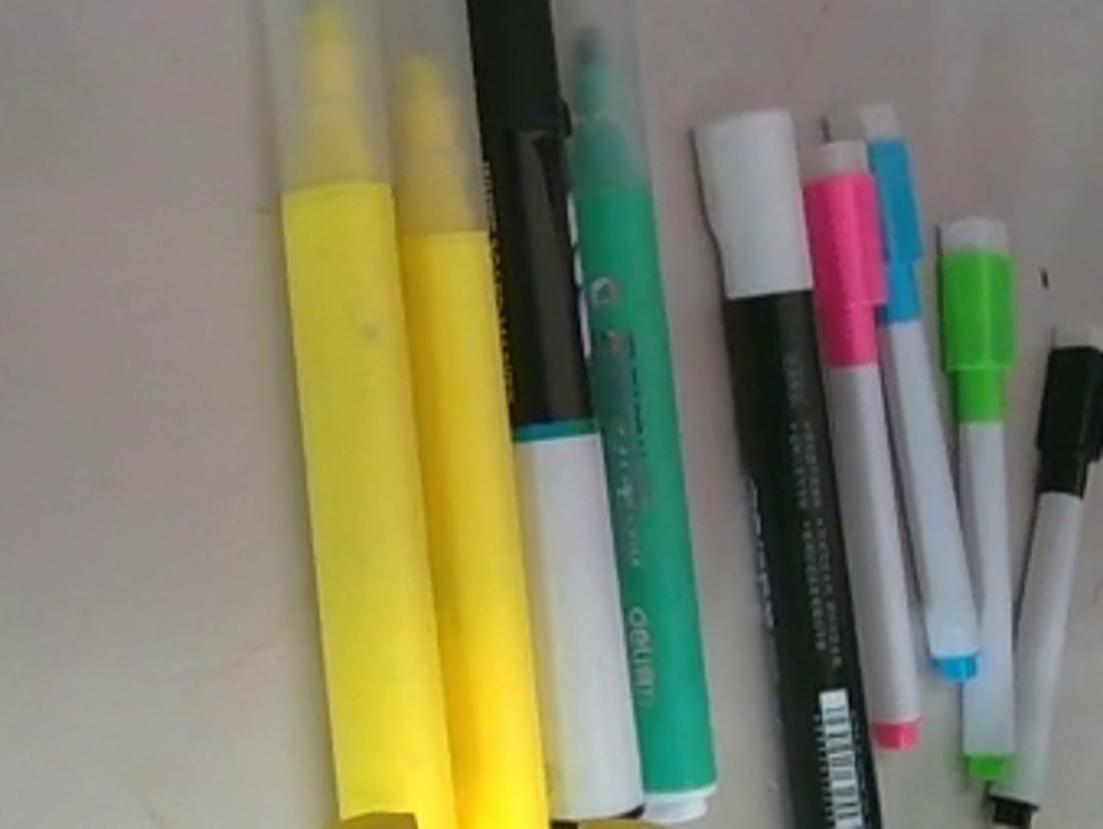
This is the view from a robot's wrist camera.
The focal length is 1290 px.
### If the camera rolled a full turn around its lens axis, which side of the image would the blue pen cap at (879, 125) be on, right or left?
right

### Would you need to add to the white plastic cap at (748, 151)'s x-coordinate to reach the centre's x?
no

